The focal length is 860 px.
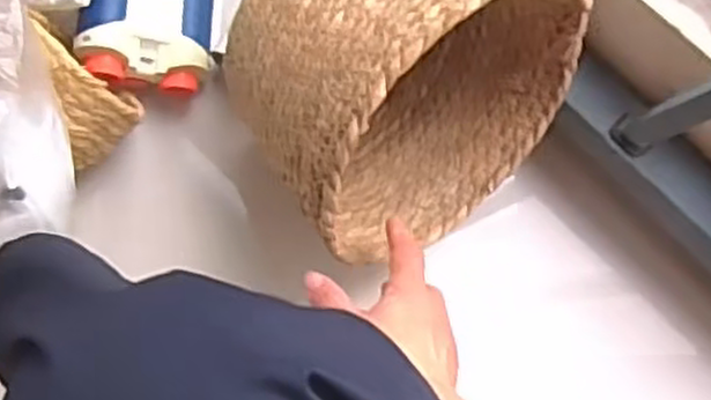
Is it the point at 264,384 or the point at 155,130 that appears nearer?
the point at 264,384

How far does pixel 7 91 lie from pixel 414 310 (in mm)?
274

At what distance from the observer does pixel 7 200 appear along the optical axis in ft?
1.742

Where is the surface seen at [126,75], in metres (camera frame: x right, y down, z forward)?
(-0.176, -0.096, 0.644)

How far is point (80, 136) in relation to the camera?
59.3cm

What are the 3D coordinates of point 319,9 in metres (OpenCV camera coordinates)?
(-0.024, -0.117, 0.537)

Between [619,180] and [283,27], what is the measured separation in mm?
302

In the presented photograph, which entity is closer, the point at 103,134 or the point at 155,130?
the point at 103,134

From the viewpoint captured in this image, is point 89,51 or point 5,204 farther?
point 89,51

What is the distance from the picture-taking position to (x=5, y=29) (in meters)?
0.490

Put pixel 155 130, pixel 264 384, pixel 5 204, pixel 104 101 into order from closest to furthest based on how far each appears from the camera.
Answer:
pixel 264 384 → pixel 5 204 → pixel 104 101 → pixel 155 130

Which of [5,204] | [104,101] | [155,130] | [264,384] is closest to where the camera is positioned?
[264,384]

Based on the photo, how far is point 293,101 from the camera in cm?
53.6

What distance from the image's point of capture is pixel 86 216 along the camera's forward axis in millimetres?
768

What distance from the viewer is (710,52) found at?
0.603 meters

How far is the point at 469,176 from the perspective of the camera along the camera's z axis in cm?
66.4

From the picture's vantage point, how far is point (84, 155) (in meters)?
0.607

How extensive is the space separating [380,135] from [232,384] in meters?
0.438

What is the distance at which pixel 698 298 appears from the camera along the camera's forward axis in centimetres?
75.0

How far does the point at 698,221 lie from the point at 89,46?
46.1cm

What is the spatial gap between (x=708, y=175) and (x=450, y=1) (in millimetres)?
278

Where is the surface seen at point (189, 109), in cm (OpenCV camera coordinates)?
(-13.6, -7.4, 68.9)

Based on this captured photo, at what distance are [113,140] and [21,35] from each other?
0.432 feet
